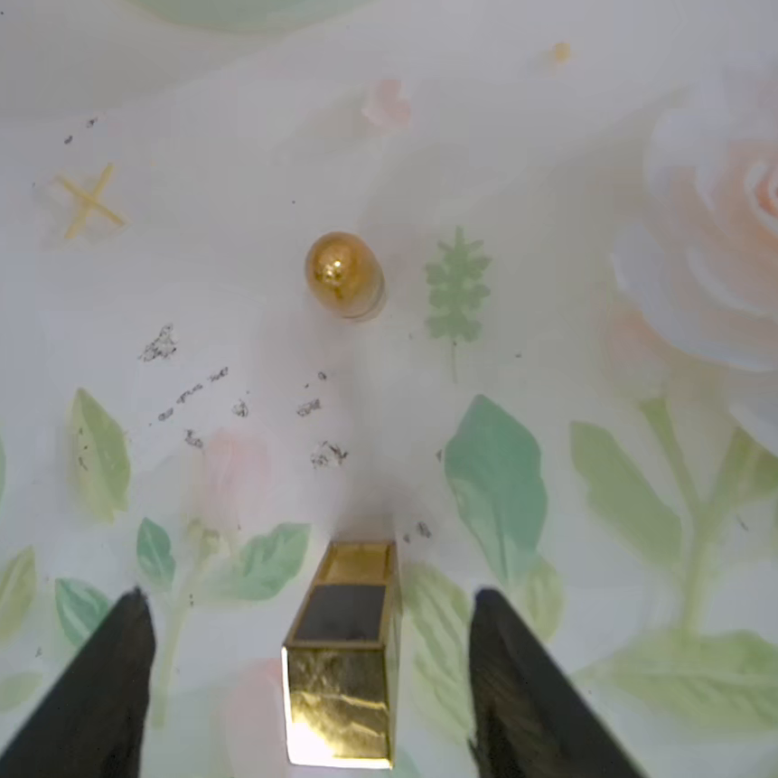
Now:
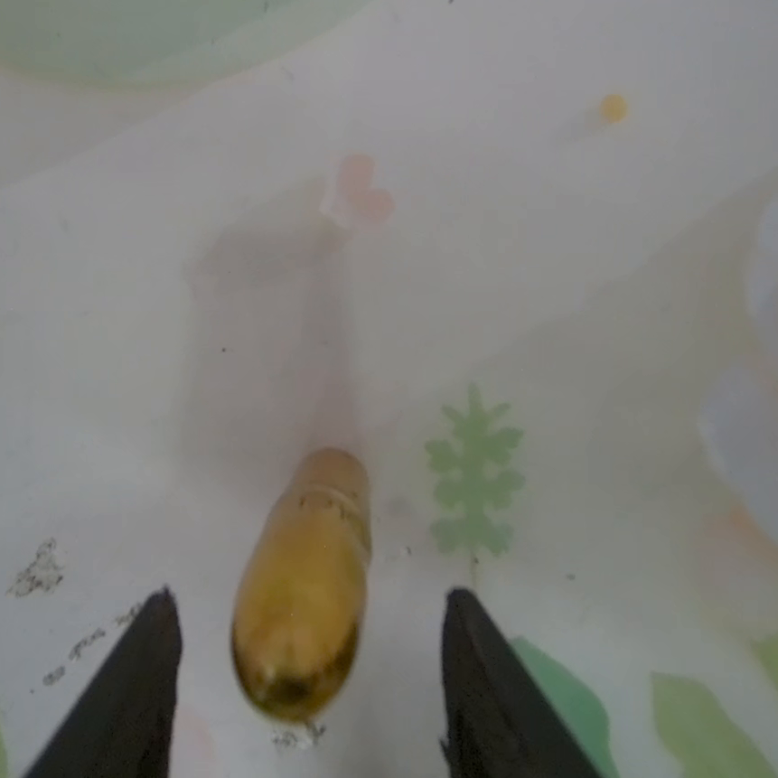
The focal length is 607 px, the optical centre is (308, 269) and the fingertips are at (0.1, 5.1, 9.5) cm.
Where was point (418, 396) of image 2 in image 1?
[422, 234]
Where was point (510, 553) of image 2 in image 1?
[478, 339]
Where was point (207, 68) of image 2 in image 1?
[293, 21]
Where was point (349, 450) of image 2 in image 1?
[373, 269]
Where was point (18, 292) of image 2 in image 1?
[159, 162]
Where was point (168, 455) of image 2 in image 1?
[251, 269]
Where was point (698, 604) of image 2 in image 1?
[604, 376]
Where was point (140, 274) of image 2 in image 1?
[241, 152]
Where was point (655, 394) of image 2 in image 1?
[580, 237]
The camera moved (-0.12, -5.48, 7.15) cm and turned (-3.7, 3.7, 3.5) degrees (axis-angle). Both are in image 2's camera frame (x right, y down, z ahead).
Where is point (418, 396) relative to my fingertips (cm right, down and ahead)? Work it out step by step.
Same point in image 1: (422, 234)
Lens distortion: small
Corrected for the turn = (422, 234) rotated by (3.7, -3.7, -3.5) degrees = (379, 189)
Parallax in y = 189 - 396 = -207 px
Pixels from centre = 189 - 269 = -80 px
Depth = (focal length × move down - pixels from centre × move ahead) / parallax = (607 × (-5.48) - (-80) × 7.15) / (-207) = (-3326.36 - (-572)) / (-207) = -2754.36 / (-207) = 13.3 cm
Right of the camera ≈ 2.4 cm
Down from the camera ≈ 2.6 cm
Offset = (right, down, depth) - fingertips = (2.4, 2.6, 13.3) - (0.1, 5.1, 9.5) = (2.3, -2.5, 3.8) cm
Between the fingers? no
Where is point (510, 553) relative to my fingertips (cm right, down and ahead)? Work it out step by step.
Same point in image 1: (478, 339)
Lens distortion: small
Corrected for the turn = (478, 339) rotated by (3.7, -3.7, -3.5) degrees = (438, 290)
Parallax in y = 290 - 553 = -263 px
Pixels from centre = 290 - 269 = 21 px
Depth = (focal length × move down - pixels from centre × move ahead) / parallax = (607 × (-5.48) - 21 × 7.15) / (-263) = (-3326.36 - 150.15) / (-263) = -3476.51 / (-263) = 13.2 cm
Right of the camera ≈ 4.4 cm
Down from the camera ≈ 5.7 cm
Offset = (right, down, depth) - fingertips = (4.4, 5.7, 13.2) - (0.1, 5.1, 9.5) = (4.3, 0.6, 3.7) cm
Between the fingers? no
